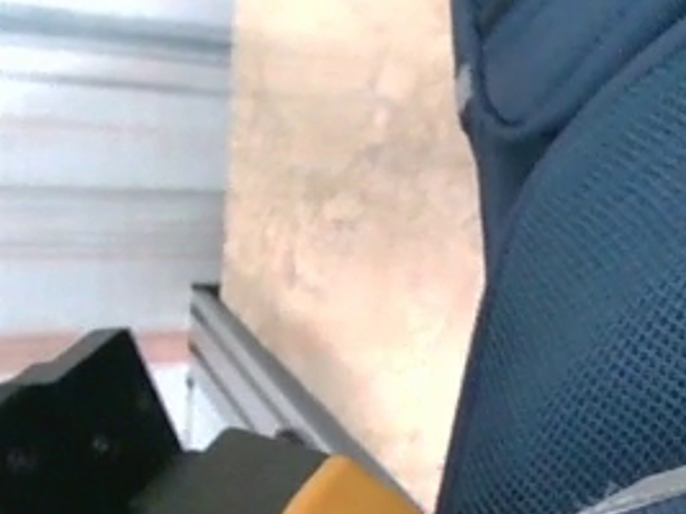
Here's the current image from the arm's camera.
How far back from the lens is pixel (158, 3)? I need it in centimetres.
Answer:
73.1 cm
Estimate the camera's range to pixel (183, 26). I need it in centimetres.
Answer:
74.0 cm
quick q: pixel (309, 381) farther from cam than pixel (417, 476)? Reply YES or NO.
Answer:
YES
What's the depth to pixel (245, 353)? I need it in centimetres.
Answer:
67.1 cm
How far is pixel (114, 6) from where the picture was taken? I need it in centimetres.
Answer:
72.2 cm
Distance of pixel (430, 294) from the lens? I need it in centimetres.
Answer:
44.1 cm
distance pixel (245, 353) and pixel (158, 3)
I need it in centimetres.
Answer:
24.6 cm
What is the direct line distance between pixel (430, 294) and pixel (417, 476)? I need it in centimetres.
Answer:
8.7 cm
